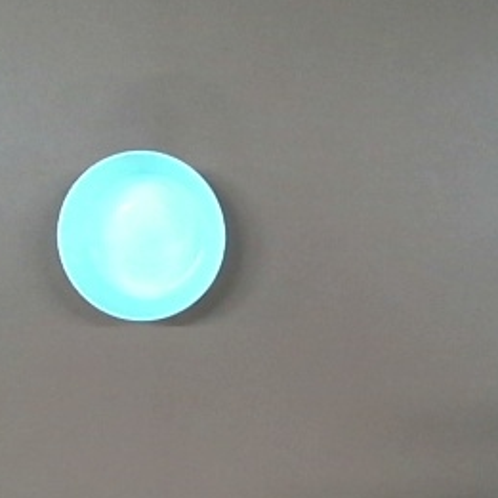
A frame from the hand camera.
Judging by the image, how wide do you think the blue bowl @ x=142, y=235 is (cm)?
Roughly 12.4 cm.
